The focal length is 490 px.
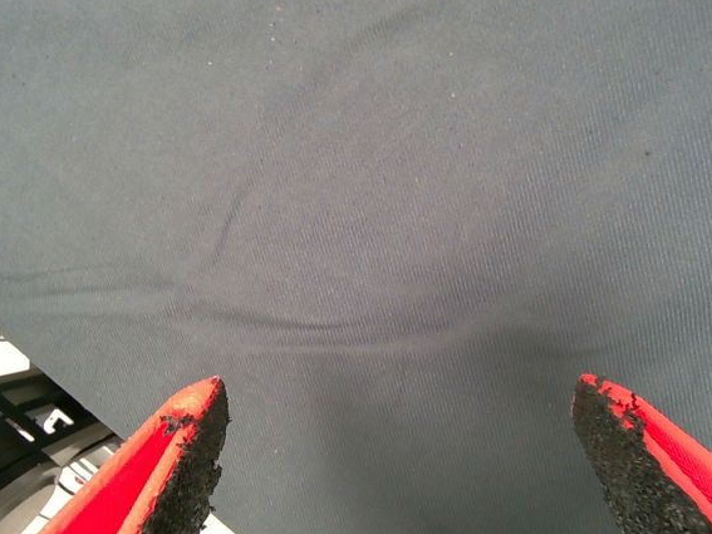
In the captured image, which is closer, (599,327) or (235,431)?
(599,327)

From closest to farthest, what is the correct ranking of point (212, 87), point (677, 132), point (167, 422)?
point (167, 422) → point (677, 132) → point (212, 87)

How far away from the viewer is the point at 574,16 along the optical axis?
13.5 centimetres

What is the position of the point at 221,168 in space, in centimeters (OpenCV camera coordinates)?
(-4.4, -3.2, 16.0)

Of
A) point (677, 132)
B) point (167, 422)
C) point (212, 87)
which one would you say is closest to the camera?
point (167, 422)

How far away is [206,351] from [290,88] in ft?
0.305

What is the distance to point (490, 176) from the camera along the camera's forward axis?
145 millimetres

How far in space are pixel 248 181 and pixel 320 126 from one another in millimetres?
30

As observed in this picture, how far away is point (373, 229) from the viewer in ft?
0.505

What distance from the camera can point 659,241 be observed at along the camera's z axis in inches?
5.48

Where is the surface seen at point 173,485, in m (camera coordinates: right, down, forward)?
(-0.027, 0.032, 0.069)

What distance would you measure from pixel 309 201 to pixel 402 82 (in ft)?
0.151

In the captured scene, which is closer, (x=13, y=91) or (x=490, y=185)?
(x=490, y=185)

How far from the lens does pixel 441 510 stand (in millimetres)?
163

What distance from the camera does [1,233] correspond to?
0.179 m

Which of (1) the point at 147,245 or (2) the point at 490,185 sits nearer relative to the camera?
(2) the point at 490,185

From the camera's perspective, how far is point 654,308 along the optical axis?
142 millimetres

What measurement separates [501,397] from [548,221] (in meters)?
0.057

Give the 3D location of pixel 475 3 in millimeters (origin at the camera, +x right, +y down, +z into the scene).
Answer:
(34, -75, 139)

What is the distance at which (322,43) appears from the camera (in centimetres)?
14.8

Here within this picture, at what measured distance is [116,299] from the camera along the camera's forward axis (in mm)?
174

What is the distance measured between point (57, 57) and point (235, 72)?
0.064 meters

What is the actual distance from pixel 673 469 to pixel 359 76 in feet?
0.415
